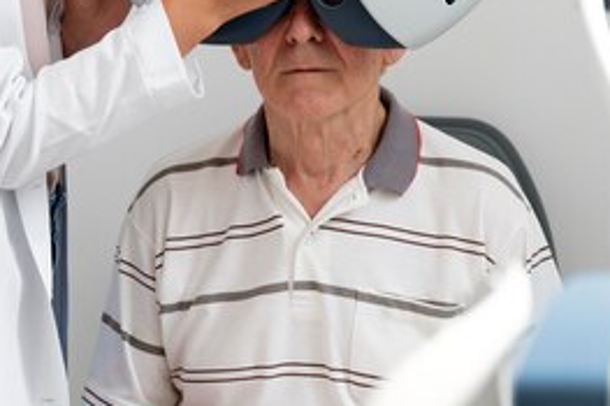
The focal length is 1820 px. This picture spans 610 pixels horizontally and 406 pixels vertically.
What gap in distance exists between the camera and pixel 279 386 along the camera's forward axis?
76.4 inches

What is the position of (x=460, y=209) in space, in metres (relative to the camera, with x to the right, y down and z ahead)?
(0.17, 0.01, 1.94)

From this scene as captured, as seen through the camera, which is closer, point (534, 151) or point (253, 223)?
point (253, 223)

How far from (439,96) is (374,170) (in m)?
0.64

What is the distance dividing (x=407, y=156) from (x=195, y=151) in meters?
0.24

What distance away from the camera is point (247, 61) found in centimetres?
204

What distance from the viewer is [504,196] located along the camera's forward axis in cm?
194

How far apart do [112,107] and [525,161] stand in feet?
3.08

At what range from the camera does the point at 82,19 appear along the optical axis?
201 centimetres

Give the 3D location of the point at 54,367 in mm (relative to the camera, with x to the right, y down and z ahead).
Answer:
(-263, 172, 1927)

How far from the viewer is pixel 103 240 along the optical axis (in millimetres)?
2693

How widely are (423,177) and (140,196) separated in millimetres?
317

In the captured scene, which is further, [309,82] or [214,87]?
[214,87]

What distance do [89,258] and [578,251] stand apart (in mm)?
717

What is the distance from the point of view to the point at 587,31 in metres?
1.08

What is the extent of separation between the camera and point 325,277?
194 cm

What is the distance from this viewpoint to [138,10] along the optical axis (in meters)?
1.76

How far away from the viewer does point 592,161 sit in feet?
8.37

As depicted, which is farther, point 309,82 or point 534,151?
point 534,151

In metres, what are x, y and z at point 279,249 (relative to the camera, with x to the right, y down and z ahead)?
(-0.03, 0.05, 1.96)

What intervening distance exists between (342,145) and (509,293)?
3.20 ft
